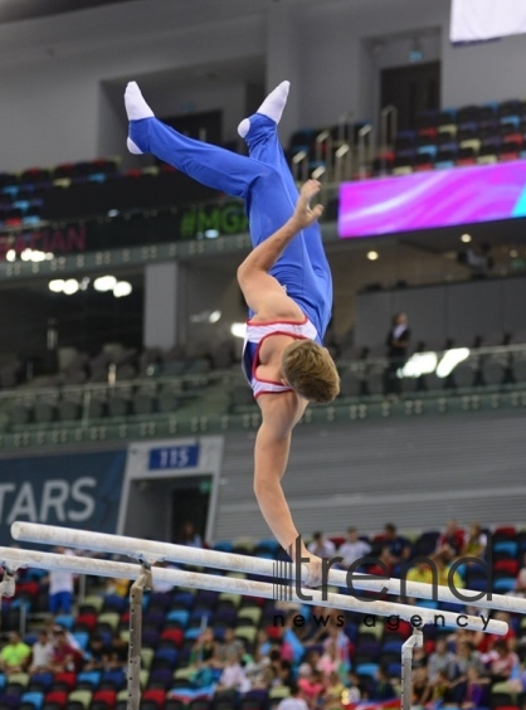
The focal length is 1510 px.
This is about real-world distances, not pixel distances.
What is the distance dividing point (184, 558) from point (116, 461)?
50.1 ft

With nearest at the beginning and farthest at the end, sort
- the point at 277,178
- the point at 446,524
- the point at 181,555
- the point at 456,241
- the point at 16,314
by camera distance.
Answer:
the point at 181,555, the point at 277,178, the point at 446,524, the point at 456,241, the point at 16,314

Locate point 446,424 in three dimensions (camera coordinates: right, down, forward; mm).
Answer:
(2259, 862, 18604)

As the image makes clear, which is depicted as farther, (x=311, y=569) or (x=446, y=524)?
(x=446, y=524)

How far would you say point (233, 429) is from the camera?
1984 cm

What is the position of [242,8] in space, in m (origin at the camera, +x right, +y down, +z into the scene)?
(-0.35, -5.85, 25.52)

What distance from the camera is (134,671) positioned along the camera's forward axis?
566 cm

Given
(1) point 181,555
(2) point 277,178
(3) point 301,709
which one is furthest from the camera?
(3) point 301,709

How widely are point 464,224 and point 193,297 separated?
5.45 m

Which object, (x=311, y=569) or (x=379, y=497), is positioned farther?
(x=379, y=497)

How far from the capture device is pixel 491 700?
40.2 feet

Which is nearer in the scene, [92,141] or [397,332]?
[397,332]

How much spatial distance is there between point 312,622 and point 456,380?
487cm

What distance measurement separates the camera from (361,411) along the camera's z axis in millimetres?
18987

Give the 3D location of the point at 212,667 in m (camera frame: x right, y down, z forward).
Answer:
(-0.48, 2.97, 14.35)

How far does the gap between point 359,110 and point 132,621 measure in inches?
770

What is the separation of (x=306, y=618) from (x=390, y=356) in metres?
5.22

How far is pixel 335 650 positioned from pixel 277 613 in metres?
1.25

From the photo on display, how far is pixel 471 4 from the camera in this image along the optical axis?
15.4m

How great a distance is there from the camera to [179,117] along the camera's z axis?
27.5m

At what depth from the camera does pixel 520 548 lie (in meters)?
15.4

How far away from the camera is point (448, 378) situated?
60.0 feet

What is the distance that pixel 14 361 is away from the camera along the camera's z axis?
85.7 feet
